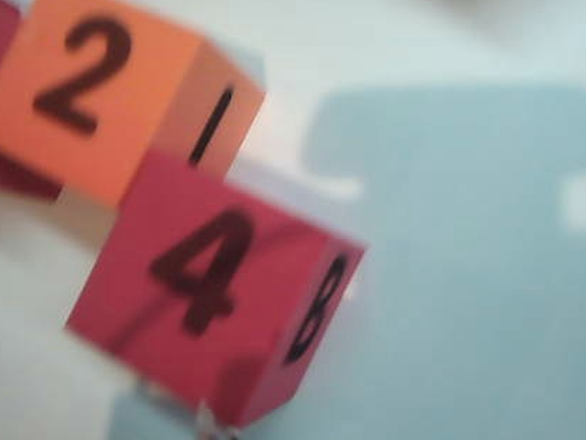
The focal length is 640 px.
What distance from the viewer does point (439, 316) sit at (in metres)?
0.182

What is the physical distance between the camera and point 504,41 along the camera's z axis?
0.187 m

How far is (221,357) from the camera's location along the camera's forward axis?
5.68 inches

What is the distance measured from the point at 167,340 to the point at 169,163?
0.042m

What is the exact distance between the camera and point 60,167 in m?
0.161

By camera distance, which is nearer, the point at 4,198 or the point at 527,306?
the point at 527,306

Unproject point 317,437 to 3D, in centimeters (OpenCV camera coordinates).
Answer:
(0.7, 6.2, 18.7)

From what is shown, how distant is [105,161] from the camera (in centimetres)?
15.8

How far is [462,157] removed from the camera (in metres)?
0.185

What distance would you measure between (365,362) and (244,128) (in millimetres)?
80

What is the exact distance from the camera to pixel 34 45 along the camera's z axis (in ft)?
0.551

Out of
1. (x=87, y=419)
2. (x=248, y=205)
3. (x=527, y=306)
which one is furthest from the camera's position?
(x=87, y=419)

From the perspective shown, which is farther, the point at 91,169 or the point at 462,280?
the point at 462,280

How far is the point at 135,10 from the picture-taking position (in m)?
0.162

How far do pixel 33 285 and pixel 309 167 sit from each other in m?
0.103

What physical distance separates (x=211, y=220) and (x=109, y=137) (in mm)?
35

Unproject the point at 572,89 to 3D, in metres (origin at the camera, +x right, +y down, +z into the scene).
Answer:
(0.077, -0.036, 0.180)

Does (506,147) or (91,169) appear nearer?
(91,169)

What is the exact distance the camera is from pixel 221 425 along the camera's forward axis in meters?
0.142

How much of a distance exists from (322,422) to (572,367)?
69 millimetres

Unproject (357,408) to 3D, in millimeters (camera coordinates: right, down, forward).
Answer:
(18, 53, 185)

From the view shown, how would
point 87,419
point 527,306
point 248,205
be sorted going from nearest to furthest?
point 248,205
point 527,306
point 87,419

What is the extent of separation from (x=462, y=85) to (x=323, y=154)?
4.5cm
